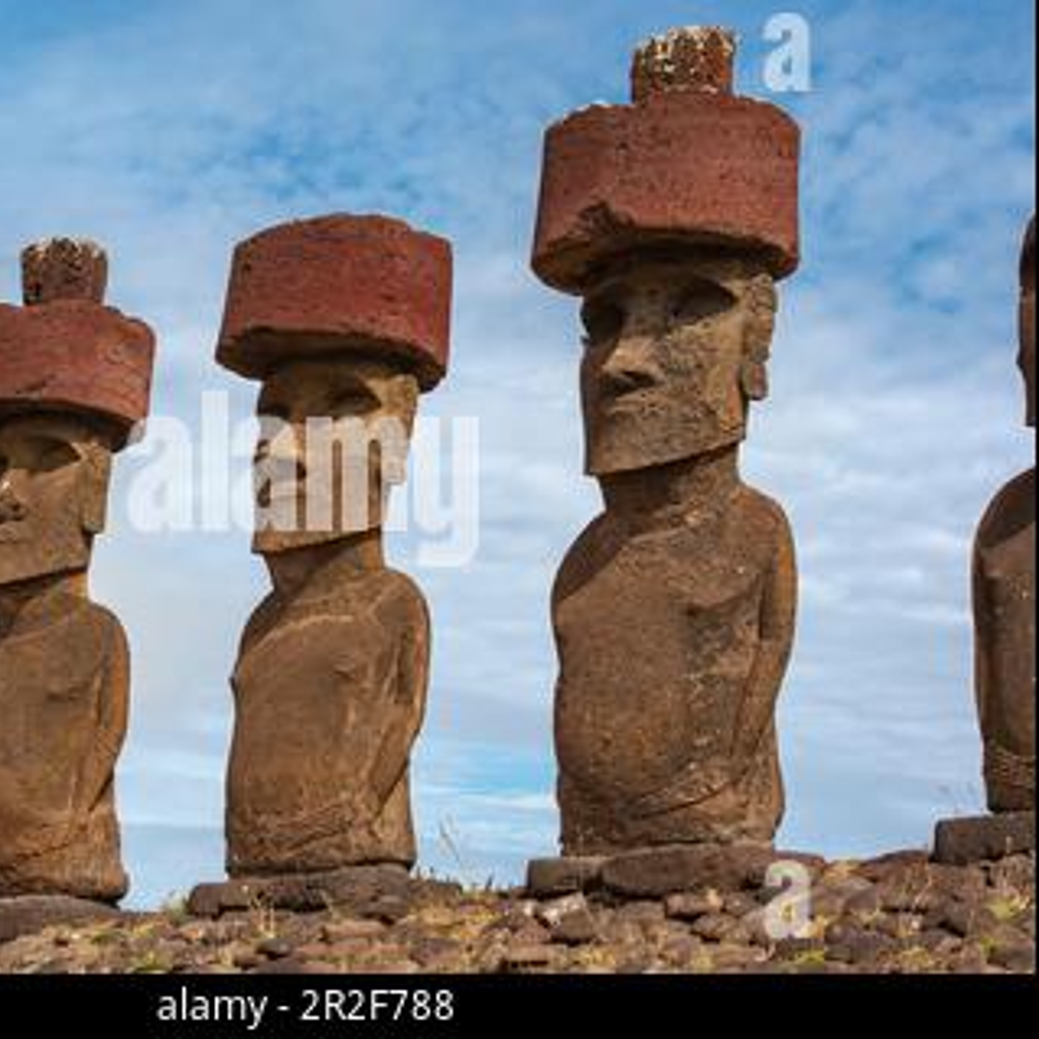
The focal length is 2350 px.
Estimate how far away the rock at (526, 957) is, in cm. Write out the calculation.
Edge pixels: (499, 959), (556, 959)
Physical size ≈ 22.8 cm
Size in pixels = 556 − 499 = 57 px
Depth = focal length × physical size / size in pixels = 2350 × 22.8 / 57 = 940.0 cm
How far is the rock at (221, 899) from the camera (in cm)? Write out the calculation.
Edge pixels: (184, 903), (251, 898)
Physical size ≈ 32.3 cm
Size in pixels = √((251 − 184)² + (903 − 898)²) = 67 px
Depth = focal length × physical size / size in pixels = 2350 × 32.3 / 67 = 1132.9 cm
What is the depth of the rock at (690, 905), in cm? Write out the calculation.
Edge pixels: (663, 910), (724, 903)
Physical size ≈ 24.7 cm
Size in pixels = √((724 − 663)² + (910 − 903)²) = 61 px
Depth = focal length × physical size / size in pixels = 2350 × 24.7 / 61 = 951.6 cm
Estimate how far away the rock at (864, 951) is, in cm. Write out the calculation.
Edge pixels: (827, 942), (894, 948)
Physical size ≈ 24.9 cm
Size in pixels = √((894 − 827)² + (948 − 942)²) = 67 px
Depth = focal length × physical size / size in pixels = 2350 × 24.9 / 67 = 873.4 cm
